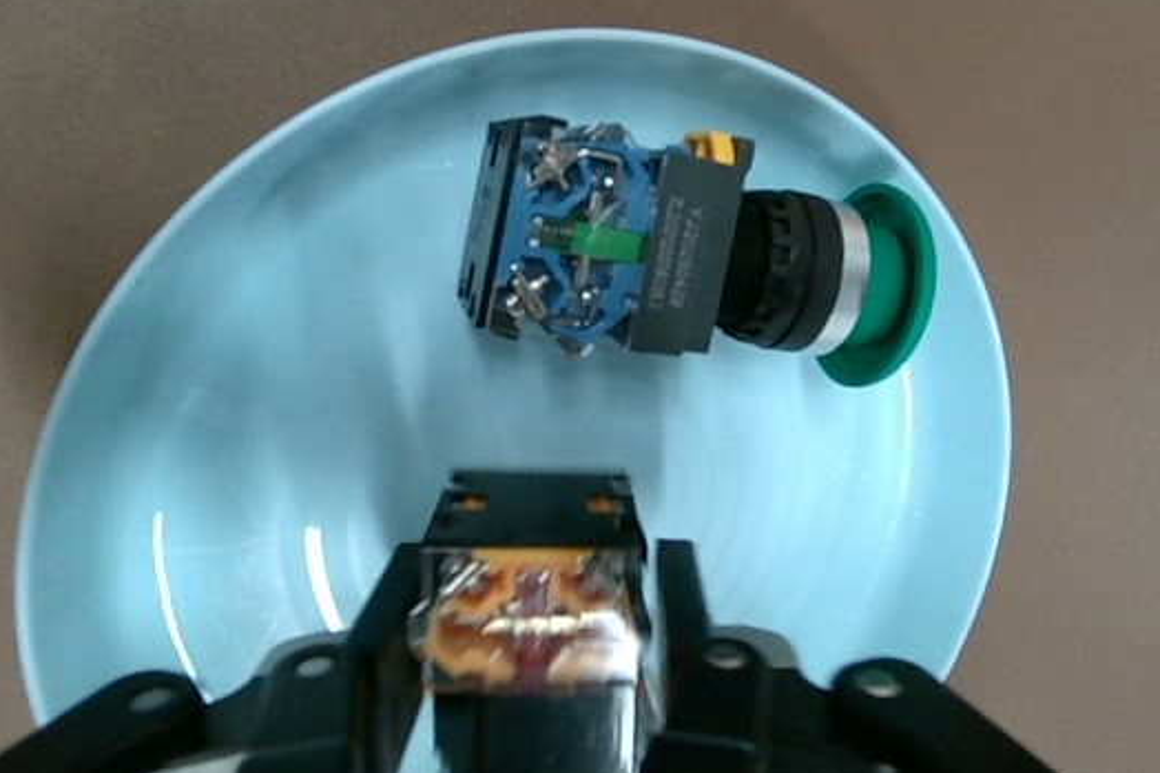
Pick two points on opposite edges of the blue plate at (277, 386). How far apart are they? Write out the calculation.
Physical size ≈ 16.8 cm
Edges: (60, 387), (999, 340)
Size in the image = √((999 − 60)² + (387 − 340)²) = 940 px
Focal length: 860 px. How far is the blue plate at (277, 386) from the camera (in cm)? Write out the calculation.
Distance = focal length × physical size ÷ size in the image = 860 × 16.8 ÷ 940 = 15.4 cm
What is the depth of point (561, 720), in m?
0.126
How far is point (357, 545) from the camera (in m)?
0.162
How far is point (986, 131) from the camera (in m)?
0.191
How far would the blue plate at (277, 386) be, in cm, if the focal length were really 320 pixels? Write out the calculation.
Distance = focal length × physical size ÷ size in the image = 320 × 16.8 ÷ 940 = 5.7 cm
